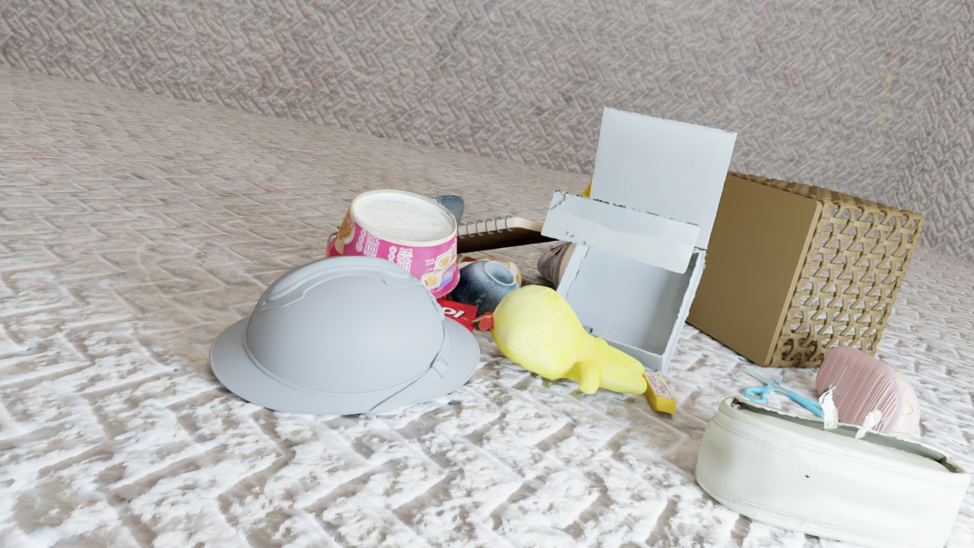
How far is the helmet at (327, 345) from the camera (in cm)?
68.1
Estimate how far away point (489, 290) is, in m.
0.923
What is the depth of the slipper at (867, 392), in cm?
85.7
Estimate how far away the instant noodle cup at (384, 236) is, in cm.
90.0
